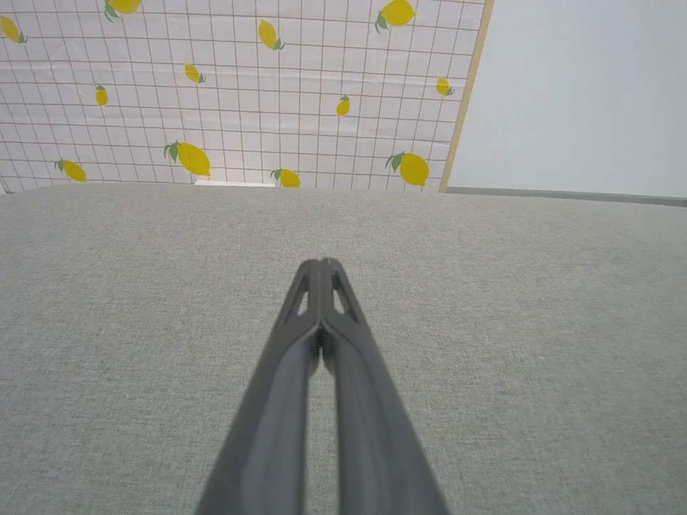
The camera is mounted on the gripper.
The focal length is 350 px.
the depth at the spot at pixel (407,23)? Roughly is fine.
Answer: 30 in
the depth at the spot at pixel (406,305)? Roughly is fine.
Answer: 10 in
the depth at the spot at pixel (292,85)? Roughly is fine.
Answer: 32 in
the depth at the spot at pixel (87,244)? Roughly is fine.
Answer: 12 in
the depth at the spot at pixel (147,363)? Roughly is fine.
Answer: 8 in
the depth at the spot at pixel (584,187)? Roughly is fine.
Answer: 49 in
